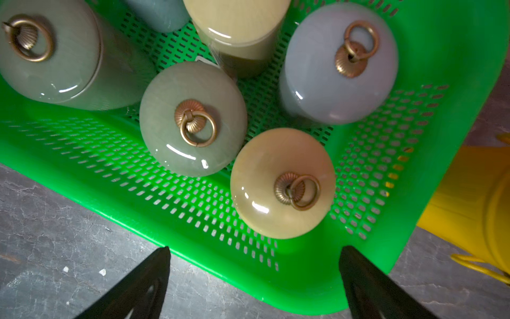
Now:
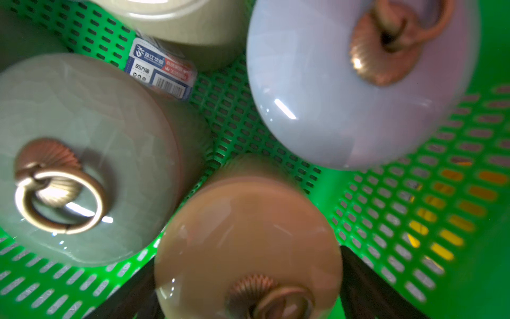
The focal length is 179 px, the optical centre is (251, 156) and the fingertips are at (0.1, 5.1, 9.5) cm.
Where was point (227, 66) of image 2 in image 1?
[258, 75]
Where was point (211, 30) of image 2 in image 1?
[260, 52]
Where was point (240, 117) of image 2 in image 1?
[265, 110]
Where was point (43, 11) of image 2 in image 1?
[138, 37]
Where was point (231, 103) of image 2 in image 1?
[259, 100]
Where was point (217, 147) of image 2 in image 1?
[251, 125]
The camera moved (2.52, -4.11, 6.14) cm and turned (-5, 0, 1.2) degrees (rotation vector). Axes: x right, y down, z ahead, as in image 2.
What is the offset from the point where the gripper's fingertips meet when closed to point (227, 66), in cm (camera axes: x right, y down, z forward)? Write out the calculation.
In image 1: (258, 75)
Lens distortion: small
Without the rotation = (258, 75) rotated by (5, 0, -1.2) degrees = (256, 55)
Disparity in x = 256 - 227 = 29 px
Pixels from centre = 256 - 251 = 5 px
Depth = (focal length × move right - pixels from centre × move ahead) / disparity = (179 × 2.52 - 5 × 6.14) / 29 = (451.08 - 30.7) / 29 = 420.38 / 29 = 14.5 cm
Right of the camera ≈ -2.0 cm
Down from the camera ≈ -6.8 cm
From the fingertips = (right, down, depth) - fingertips = (-2.0, -6.8, 14.5) - (0.1, 5.1, 9.5) = (-2.1, -11.9, 5.0) cm
Between the fingers? no
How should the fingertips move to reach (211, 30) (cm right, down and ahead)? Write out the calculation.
In image 1: (260, 52)
Lens distortion: small
Without the rotation = (260, 52) rotated by (5, 0, -1.2) degrees = (258, 30)
Disparity in x = 258 - 211 = 47 px
Pixels from centre = 258 - 251 = 7 px
Depth = (focal length × move right - pixels from centre × move ahead) / disparity = (179 × 2.52 - 7 × 6.14) / 47 = (451.08 - 42.98) / 47 = 408.1 / 47 = 8.7 cm
Right of the camera ≈ -1.9 cm
Down from the camera ≈ -5.7 cm
From the fingertips = (right, down, depth) - fingertips = (-1.9, -5.7, 8.7) - (0.1, 5.1, 9.5) = (-2.0, -10.8, -0.8) cm
Between the fingers? no
